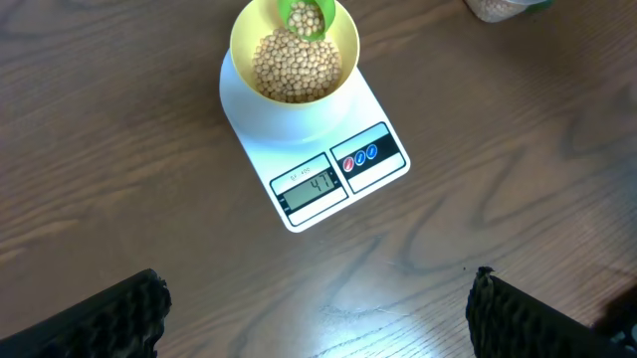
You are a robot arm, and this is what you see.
Prompt: Estimate how far point x=527, y=21 lies from point x=456, y=175 in the physical scene. A rough figure will do.
Response: 22cm

Prompt: Is point x=527, y=21 less than 67cm away from where the picture was taken?
Response: yes

Prompt: Report the depth value at point x=111, y=178. A rough figure will do.
Response: 35cm

Prompt: what depth is point x=193, y=337 at
A rough figure will do.
Response: 33cm

Prompt: Find the depth of point x=364, y=317. A rough figure will do.
Response: 34cm

Prompt: Let me know the depth of point x=456, y=175. A rough figure will do.
Response: 37cm

